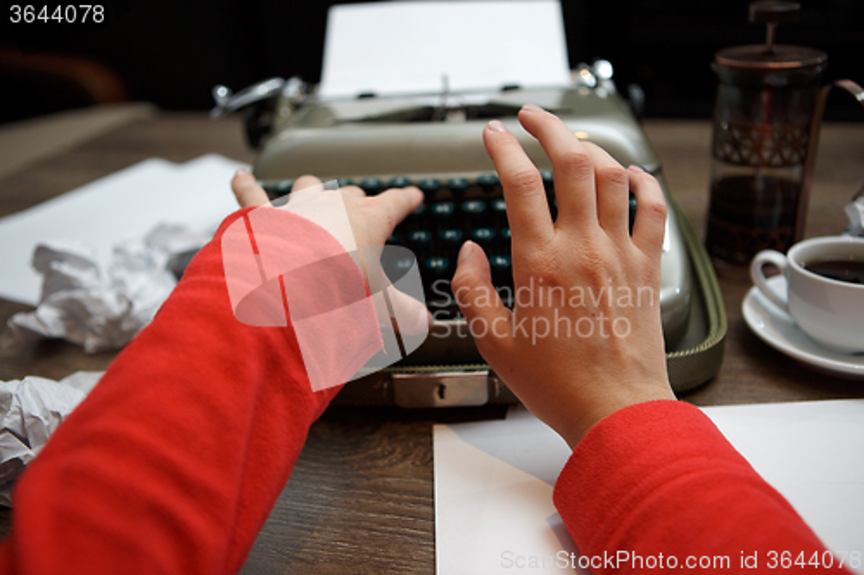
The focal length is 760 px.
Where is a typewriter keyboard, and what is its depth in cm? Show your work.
Position in the image: (450, 230)
Edges: (270, 195), (633, 216)
Span in pixels = √((633 - 270)² + (216 - 195)²) = 364 px
True span ≈ 22.8 cm
Distance from the camera = focal length · true span / span in pixels = 760 · 22.8 / 364 = 47.6 cm
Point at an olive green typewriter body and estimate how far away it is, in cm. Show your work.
Position in the image: (455, 206)
Edges: (268, 140), (721, 347)
Span in pixels = √((721 - 268)² + (347 - 140)²) = 498 px
True span ≈ 32.2 cm
Distance from the camera = focal length · true span / span in pixels = 760 · 32.2 / 498 = 49.1 cm
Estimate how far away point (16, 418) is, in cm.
38.0
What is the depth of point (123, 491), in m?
0.277
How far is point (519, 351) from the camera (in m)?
0.354
